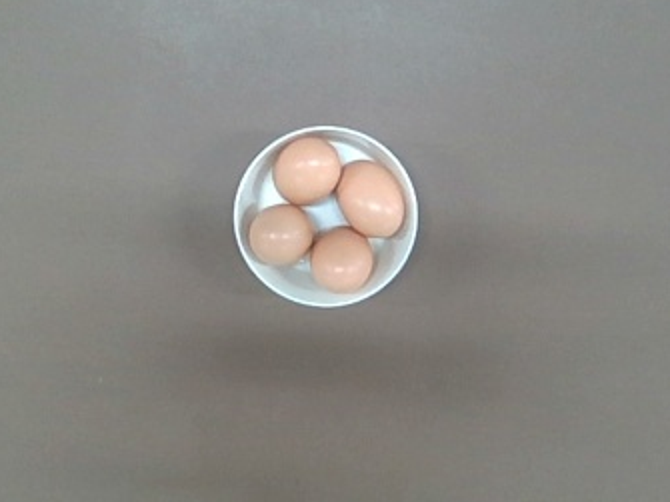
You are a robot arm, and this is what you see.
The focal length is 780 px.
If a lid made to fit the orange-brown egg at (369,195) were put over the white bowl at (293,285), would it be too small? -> Yes.
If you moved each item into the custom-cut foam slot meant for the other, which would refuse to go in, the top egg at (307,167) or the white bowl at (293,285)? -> The white bowl.
